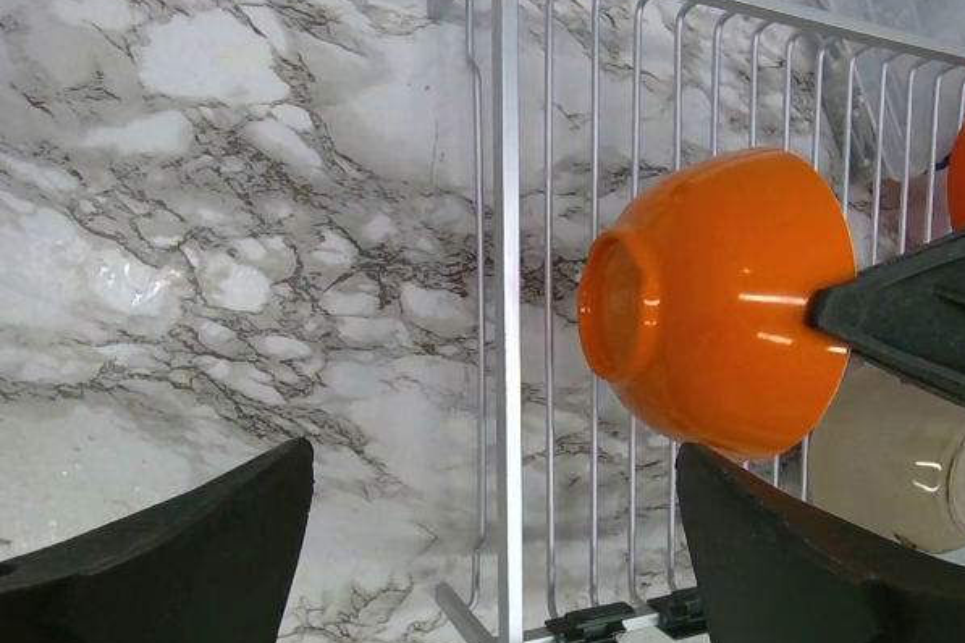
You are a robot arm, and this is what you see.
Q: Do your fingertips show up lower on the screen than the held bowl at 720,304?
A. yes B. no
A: A. yes
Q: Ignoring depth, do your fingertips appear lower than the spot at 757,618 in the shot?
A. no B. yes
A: A. no
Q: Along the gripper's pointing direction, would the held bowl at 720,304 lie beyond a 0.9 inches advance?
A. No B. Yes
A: B. Yes
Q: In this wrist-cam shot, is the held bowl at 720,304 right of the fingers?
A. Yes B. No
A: A. Yes
